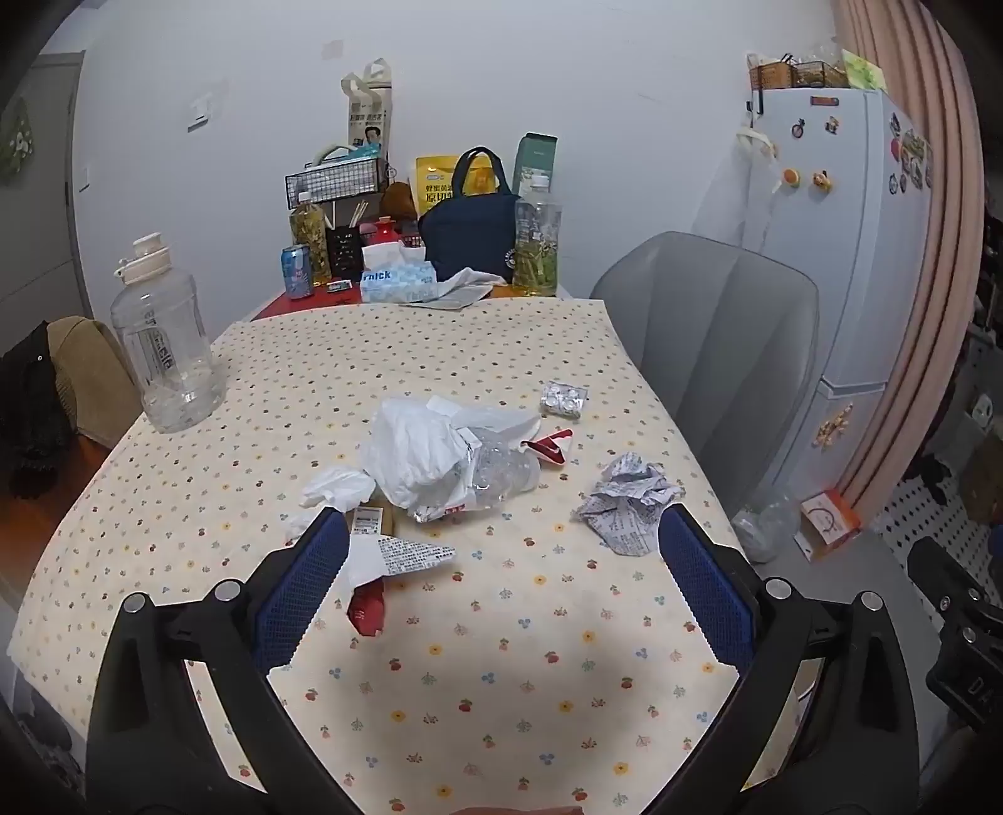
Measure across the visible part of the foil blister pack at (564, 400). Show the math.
Real size: about 4.3 cm
Edge pixels: (540, 396), (583, 404)
Apparent size = sqrt((583 - 540)^2 + (404 - 396)^2) = 44 px
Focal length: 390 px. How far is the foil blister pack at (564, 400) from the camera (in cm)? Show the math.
Depth = focal length * real size / apparent size = 390 * 4.3 / 44 = 38.1 cm
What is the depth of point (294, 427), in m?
0.361
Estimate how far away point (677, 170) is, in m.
0.960
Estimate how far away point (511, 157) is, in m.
0.928
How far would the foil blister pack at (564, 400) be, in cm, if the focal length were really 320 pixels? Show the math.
Depth = focal length * real size / apparent size = 320 * 4.3 / 44 = 31.3 cm
